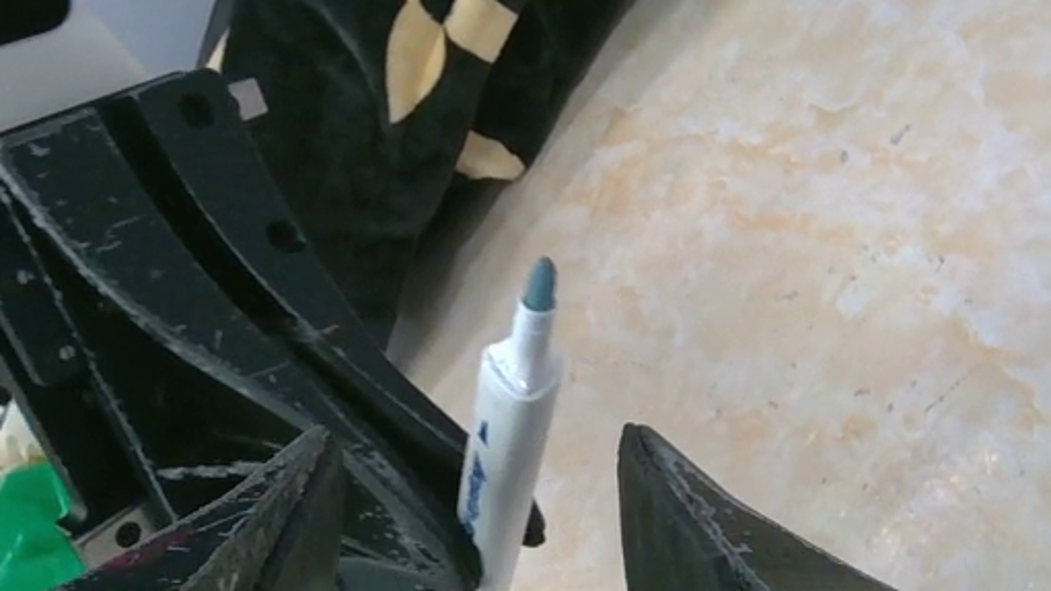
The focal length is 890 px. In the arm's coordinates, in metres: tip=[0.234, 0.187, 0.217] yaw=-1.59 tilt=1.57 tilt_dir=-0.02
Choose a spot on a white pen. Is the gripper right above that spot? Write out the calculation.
White pen: pixel (521, 361)
Going straight down, the gripper lands at: (482, 444)
Offset right in the image ≈ 0.022 m
Offset up in the image ≈ -0.003 m
Image right, in the arm's axes = (cos(yaw), sin(yaw)) = (cos(-1.59), sin(-1.59)) = (-0.019, -1.000)
Image up, in the arm's axes = (-sin(yaw), cos(yaw)) = (1.000, -0.019)
Move = offset right × image right + offset up × image up = 0.022 × (-0.019, -1.000) + (-0.003) × (1.000, -0.019) = (-0.003, -0.022) m
Target = tip + move = (0.234, 0.187) + (-0.003, -0.022) = (0.231, 0.165) m
Distance to move = √((-0.003)² + (-0.022)²) = 0.022 m
Lined up (within 0.02 m)? 0.022 ≥ 0.02, so no
